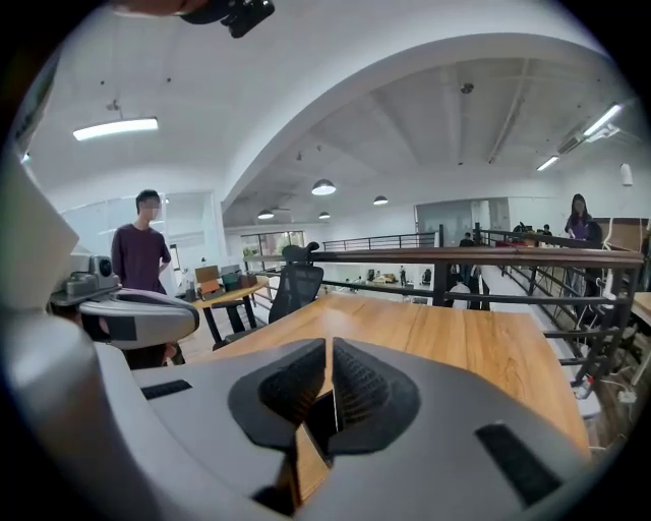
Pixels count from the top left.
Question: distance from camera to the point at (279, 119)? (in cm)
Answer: 131.4 centimeters

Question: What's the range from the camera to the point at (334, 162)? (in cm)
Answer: 459.1 centimeters

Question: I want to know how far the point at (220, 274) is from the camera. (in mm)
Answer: 1359 millimeters

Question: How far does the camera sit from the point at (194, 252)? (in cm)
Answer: 474.4 centimeters

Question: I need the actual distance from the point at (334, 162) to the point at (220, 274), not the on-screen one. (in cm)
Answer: 485.4 centimeters

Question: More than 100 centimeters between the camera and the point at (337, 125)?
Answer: yes

